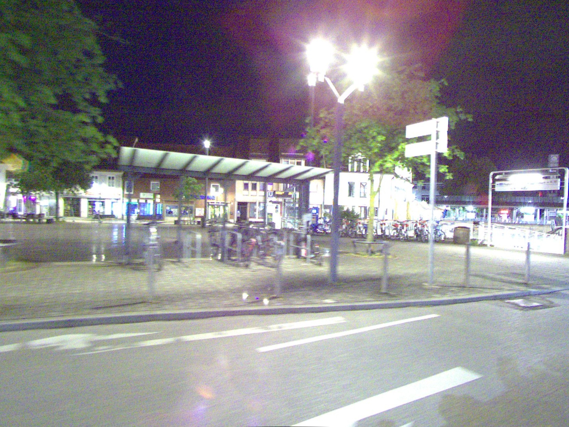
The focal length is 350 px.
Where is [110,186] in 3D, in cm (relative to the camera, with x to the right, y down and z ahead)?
(-2332, -343, 4719)

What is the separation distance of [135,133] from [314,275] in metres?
51.2

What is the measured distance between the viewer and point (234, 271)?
7.68 m

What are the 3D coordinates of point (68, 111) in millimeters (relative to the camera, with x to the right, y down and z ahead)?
(-5141, -2327, 8413)

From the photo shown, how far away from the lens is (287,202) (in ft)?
114

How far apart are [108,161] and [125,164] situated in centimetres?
4419

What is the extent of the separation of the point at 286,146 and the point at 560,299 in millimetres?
43874

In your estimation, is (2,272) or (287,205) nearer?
(2,272)

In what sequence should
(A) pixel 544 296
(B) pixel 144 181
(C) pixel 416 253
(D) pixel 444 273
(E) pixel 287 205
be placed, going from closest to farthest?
1. (A) pixel 544 296
2. (D) pixel 444 273
3. (C) pixel 416 253
4. (E) pixel 287 205
5. (B) pixel 144 181

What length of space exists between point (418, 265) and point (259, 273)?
14.8 ft

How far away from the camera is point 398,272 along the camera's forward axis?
8110 millimetres

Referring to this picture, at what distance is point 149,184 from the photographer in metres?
47.6

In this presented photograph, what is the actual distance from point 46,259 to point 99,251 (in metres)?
2.11

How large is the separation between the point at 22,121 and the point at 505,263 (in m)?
13.3

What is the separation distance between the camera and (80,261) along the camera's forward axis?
8232mm

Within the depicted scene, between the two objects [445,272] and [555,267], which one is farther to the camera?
[555,267]

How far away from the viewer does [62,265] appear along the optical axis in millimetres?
7739

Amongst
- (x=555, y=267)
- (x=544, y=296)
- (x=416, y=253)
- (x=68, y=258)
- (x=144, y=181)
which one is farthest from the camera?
(x=144, y=181)

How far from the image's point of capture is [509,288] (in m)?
6.78

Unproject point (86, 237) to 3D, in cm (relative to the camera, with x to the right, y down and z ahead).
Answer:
(-835, 99, 1486)

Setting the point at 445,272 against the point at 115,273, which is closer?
the point at 115,273

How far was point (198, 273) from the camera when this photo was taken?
725cm

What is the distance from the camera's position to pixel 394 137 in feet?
37.5
